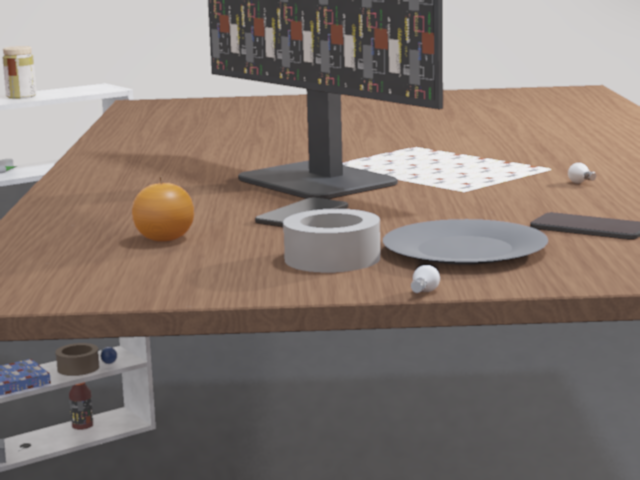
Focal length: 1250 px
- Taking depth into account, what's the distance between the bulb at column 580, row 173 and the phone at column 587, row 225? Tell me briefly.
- Approximately 0.9 feet.
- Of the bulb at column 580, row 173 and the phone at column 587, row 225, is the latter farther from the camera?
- nope
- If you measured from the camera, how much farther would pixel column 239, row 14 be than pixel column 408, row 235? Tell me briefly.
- By about 1.5 feet.
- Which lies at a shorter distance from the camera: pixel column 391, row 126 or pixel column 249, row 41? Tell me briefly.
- Closer: pixel column 249, row 41
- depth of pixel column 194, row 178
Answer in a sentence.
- It's 6.5 feet away.
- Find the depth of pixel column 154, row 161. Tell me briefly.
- Maybe 7.0 feet.
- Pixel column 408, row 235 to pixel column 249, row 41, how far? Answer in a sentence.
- It's about 1.9 feet.
